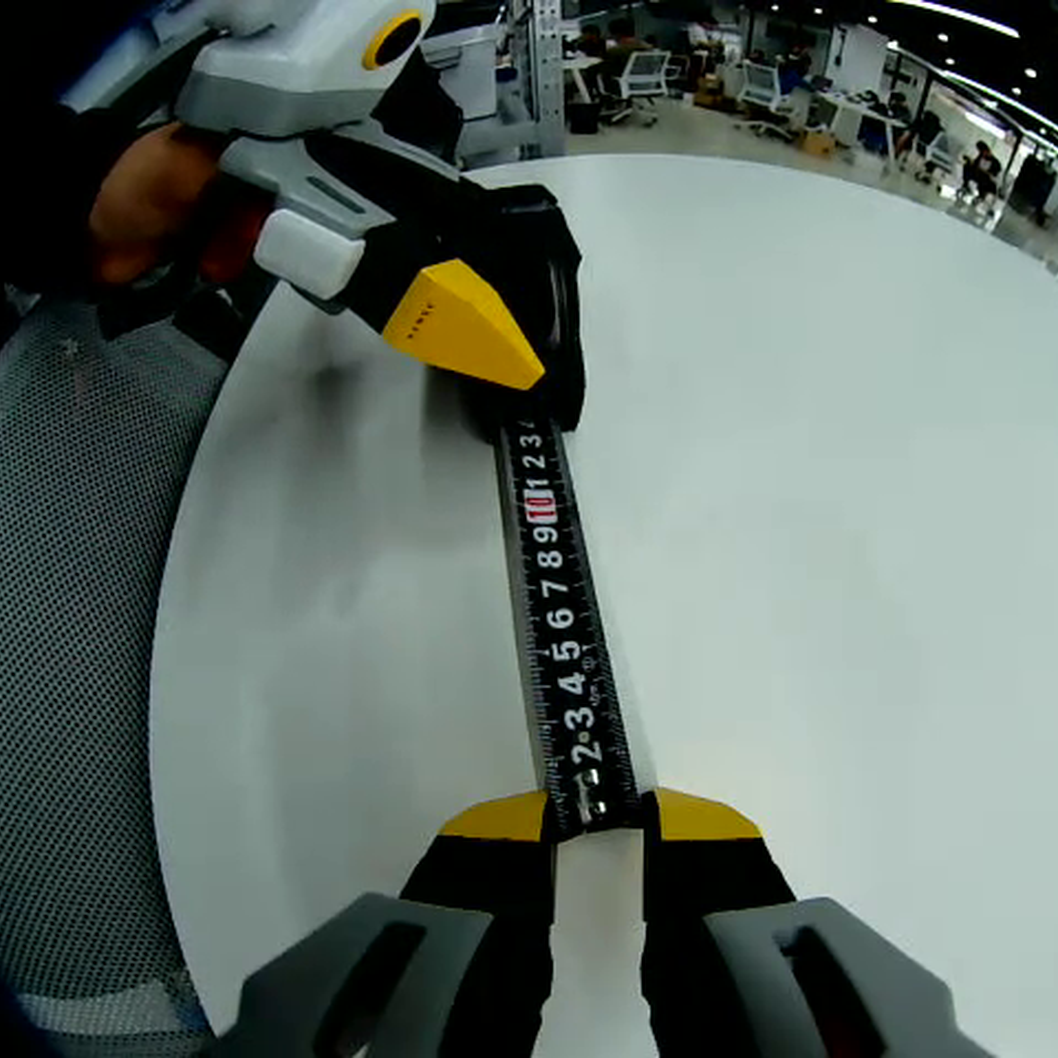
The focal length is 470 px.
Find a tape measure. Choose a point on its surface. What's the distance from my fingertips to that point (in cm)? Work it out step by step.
Where the fingertips would meet: at (613, 774), depth ≈ 12.5 cm
Tape measure: at (578, 728), depth ≈ 11.5 cm
Forward = object depth - fingertip depth = 11.5 - 12.5 = -1.0 cm
Right of the fingertips ≈ -0.9 cm
Down from the fingertips ≈ -1.9 cm
Distance = √(forward² + right² + down²) = √((-1.0)² + (-0.9)² + (-1.9)²) = 2.3 cm
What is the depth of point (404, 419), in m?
0.186
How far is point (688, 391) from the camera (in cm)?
19.2
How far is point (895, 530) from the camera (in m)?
0.167
